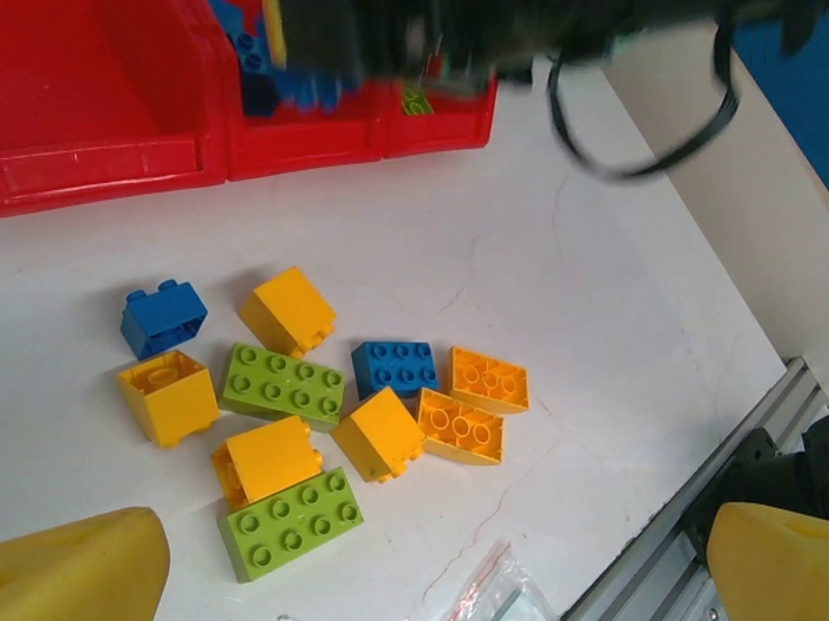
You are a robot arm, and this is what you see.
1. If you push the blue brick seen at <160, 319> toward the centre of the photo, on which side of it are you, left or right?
left
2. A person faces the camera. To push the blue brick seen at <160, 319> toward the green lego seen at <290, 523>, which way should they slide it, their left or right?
left
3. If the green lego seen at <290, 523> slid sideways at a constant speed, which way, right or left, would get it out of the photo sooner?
left
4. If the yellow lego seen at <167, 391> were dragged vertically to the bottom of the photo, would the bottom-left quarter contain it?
yes
